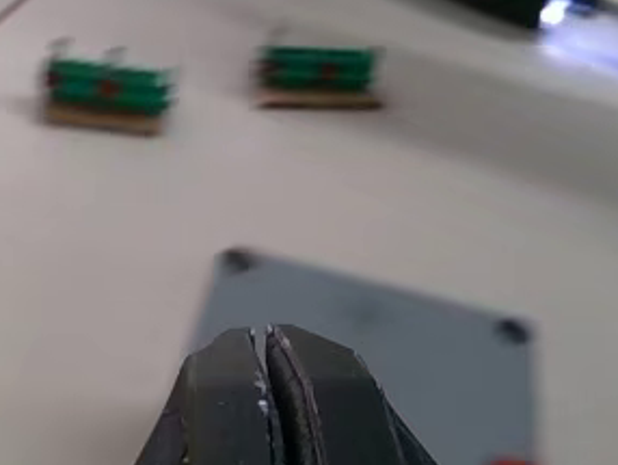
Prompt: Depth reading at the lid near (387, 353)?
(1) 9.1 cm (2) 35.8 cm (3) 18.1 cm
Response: 3

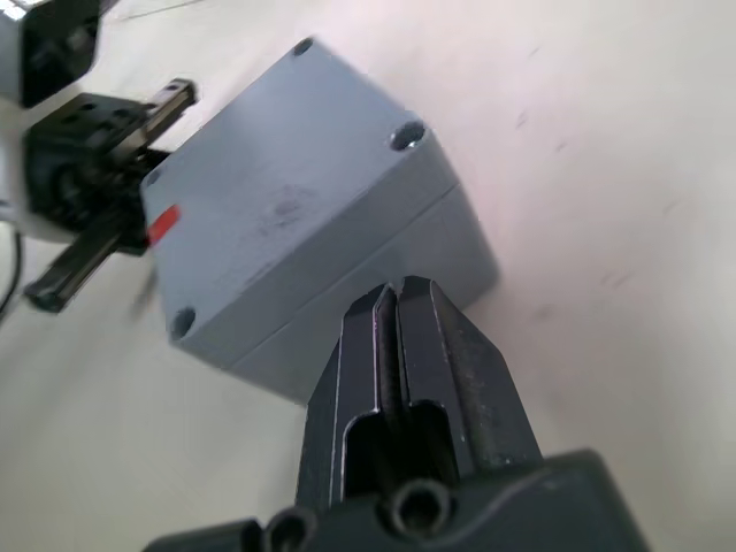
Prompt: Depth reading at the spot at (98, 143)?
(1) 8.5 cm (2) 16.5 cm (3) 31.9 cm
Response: 2

